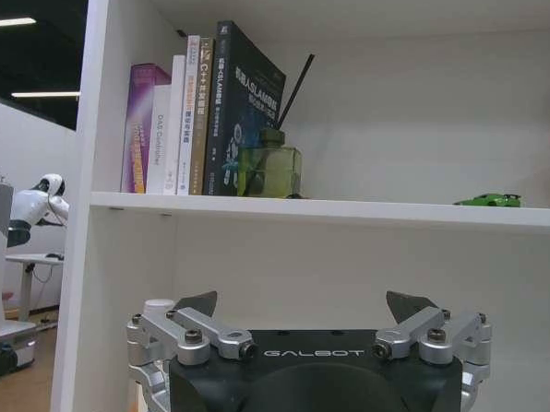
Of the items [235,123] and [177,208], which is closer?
[177,208]

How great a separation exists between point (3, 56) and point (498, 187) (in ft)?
22.797

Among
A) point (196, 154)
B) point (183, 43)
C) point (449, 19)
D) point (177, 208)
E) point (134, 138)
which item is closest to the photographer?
point (177, 208)

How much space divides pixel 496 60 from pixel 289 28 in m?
0.354

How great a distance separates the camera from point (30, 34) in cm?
508.7

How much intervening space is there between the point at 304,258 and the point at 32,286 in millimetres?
3962

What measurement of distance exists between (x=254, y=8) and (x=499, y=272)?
58.1 cm

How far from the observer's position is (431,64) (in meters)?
0.618

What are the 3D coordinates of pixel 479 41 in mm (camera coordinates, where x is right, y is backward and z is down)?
(344, -602, -277)

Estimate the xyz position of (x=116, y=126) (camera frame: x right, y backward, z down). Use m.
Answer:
(-0.227, -0.523, -0.114)

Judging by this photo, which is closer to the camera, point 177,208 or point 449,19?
point 177,208

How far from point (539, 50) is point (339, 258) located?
473mm

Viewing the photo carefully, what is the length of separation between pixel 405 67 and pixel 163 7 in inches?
16.60

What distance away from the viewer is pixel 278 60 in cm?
68.5

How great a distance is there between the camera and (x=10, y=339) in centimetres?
236.2

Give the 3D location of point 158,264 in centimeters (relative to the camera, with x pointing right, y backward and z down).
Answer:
(-20.7, -64.0, 10.3)

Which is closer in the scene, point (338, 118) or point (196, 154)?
point (196, 154)

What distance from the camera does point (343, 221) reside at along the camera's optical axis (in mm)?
525

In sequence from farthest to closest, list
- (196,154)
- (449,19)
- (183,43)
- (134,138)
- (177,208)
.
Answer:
(183,43) > (449,19) > (134,138) > (196,154) > (177,208)

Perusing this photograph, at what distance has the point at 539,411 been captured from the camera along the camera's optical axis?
0.536m

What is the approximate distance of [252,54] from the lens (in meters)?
0.563

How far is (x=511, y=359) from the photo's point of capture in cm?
55.1

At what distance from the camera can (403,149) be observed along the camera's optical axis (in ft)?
2.025
